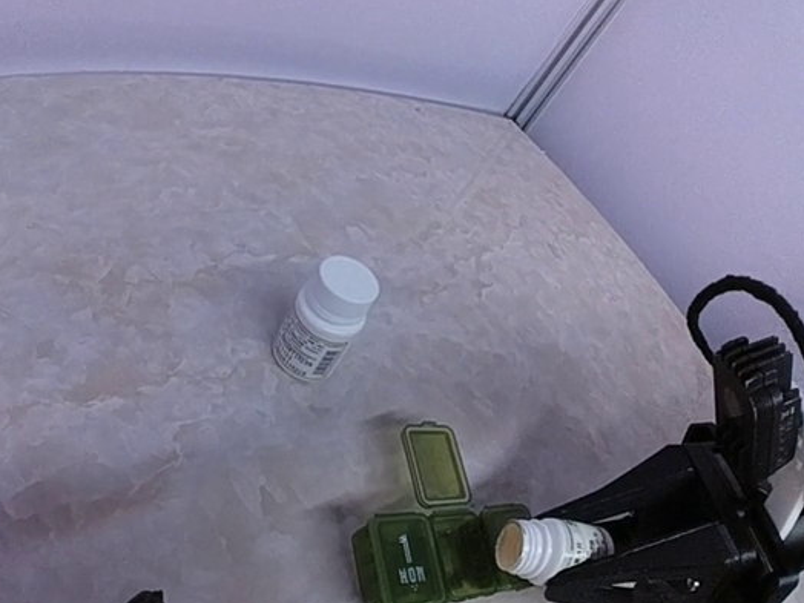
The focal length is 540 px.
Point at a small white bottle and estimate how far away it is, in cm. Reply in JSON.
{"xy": [333, 304], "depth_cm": 22.8}
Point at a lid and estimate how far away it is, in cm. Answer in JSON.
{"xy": [434, 462], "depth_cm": 24.5}
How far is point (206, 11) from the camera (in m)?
0.375
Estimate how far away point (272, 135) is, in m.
0.383
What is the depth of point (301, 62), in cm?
48.0
